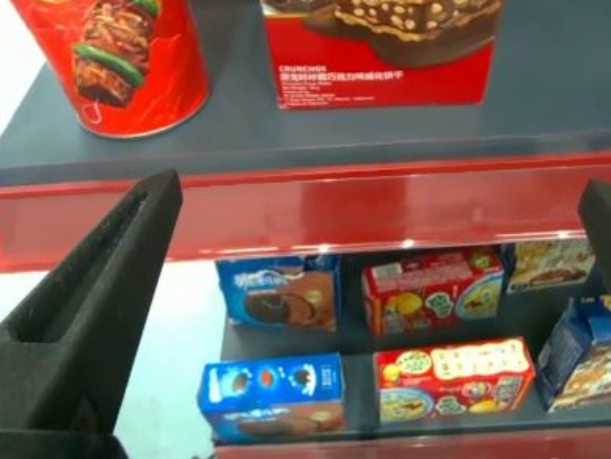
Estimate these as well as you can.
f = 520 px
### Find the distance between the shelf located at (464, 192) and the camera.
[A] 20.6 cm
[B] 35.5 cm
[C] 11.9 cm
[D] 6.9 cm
[A]

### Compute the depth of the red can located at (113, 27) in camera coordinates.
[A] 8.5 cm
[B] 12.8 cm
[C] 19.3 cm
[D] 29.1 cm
[C]

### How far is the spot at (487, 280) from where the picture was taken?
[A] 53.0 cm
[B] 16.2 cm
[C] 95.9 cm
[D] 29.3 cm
[A]

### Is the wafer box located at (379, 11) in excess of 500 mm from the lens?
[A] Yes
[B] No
[B]

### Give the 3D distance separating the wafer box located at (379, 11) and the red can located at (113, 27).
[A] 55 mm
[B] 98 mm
[B]

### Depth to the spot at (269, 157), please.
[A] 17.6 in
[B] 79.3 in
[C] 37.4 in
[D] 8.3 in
[D]

